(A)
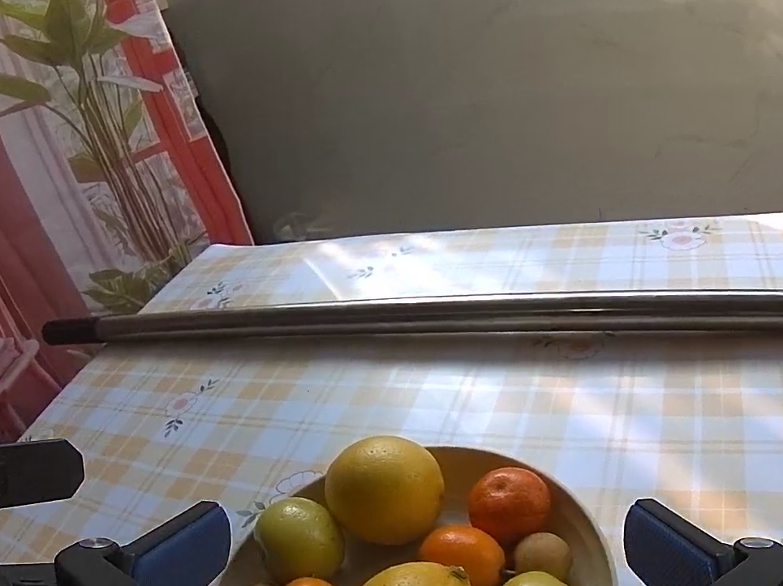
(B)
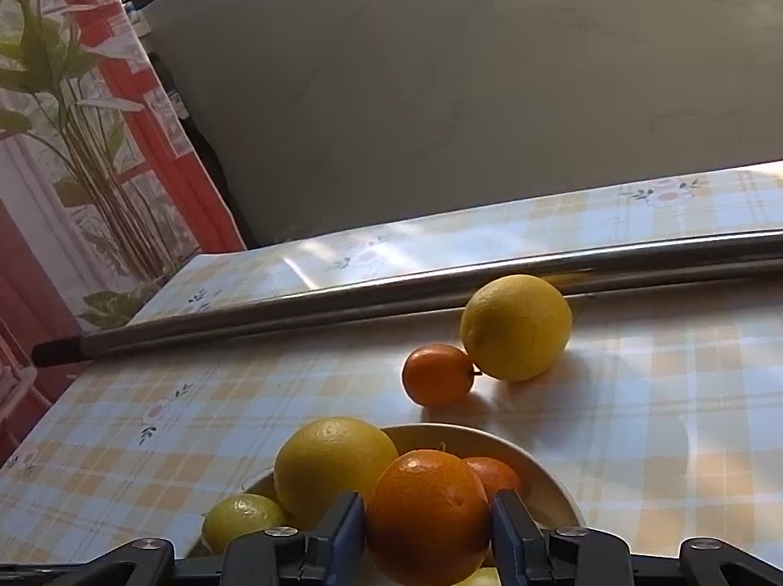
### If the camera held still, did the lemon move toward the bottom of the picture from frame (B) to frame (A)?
Yes

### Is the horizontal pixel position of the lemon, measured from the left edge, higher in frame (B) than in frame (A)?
Yes

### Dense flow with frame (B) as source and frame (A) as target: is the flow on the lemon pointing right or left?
Left

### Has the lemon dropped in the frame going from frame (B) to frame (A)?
Yes

